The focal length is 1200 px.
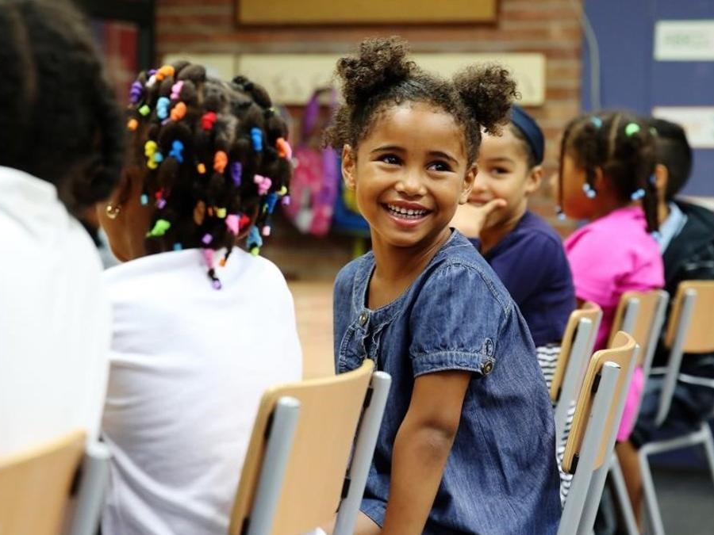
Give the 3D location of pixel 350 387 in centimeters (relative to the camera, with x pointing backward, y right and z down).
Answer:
(-130, -1, 13)

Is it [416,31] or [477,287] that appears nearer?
[477,287]

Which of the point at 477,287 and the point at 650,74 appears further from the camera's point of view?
the point at 650,74

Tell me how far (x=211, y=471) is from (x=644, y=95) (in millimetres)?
3588

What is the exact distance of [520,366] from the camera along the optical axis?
160cm

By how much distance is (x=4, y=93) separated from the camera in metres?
1.00

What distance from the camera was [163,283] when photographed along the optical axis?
4.30 ft

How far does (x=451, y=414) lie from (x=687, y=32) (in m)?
3.33

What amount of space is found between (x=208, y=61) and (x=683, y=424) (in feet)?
8.90

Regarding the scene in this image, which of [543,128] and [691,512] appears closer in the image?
[691,512]

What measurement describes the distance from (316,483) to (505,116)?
27.9 inches

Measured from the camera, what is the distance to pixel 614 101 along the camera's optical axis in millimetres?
4609

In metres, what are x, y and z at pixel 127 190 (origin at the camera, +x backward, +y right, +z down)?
(-1.46, -0.28, -0.09)

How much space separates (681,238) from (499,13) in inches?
63.4

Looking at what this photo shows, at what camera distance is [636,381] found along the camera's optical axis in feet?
9.47

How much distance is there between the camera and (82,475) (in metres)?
0.99

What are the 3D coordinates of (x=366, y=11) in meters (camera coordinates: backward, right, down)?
(-4.87, 0.04, -1.04)

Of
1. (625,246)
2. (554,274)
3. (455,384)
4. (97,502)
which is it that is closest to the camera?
(97,502)

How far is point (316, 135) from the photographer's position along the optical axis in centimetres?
485

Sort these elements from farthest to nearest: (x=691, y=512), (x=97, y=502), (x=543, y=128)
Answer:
(x=543, y=128) → (x=691, y=512) → (x=97, y=502)

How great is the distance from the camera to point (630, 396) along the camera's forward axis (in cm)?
288

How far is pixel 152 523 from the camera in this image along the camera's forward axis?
4.28 feet

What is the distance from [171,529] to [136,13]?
4.00m
